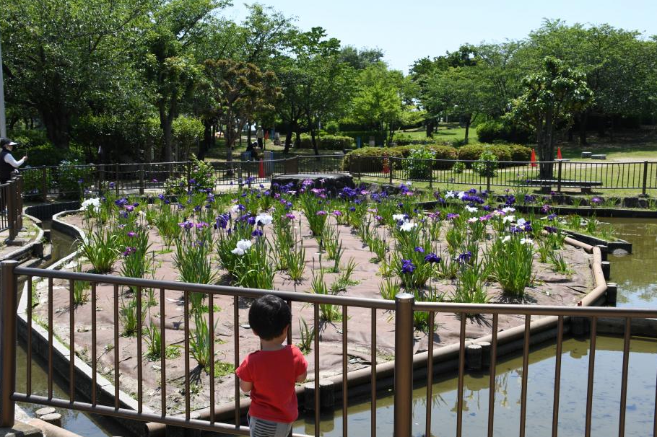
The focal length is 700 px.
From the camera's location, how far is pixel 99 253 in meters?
9.47

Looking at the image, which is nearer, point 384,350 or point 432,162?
point 384,350

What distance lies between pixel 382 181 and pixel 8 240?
1435cm

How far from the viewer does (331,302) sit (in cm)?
354

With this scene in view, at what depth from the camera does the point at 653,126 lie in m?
51.0

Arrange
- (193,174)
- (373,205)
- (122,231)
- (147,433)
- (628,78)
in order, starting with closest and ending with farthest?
1. (147,433)
2. (122,231)
3. (373,205)
4. (193,174)
5. (628,78)

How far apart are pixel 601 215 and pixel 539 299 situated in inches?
422

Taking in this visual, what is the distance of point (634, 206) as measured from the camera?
1870 centimetres

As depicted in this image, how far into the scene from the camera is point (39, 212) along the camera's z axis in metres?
17.5

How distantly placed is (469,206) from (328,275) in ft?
13.7

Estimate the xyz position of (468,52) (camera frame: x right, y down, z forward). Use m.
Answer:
(15.23, -18.14, 75.89)

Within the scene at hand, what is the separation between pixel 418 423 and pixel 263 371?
106 inches

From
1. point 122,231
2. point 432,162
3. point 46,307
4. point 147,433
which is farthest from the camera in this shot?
point 432,162

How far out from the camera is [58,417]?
15.2ft

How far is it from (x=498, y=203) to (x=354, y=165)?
11.4 metres

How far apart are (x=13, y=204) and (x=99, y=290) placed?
4.23m

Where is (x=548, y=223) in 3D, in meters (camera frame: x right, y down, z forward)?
(4.00, 0.09, 12.69)

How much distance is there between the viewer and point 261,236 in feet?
31.4

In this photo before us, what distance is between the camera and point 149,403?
18.5 feet

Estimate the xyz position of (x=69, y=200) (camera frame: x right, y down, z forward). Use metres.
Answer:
(-7.03, -0.48, 18.84)

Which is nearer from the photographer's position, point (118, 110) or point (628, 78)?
point (118, 110)

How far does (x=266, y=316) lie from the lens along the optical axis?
10.7 ft
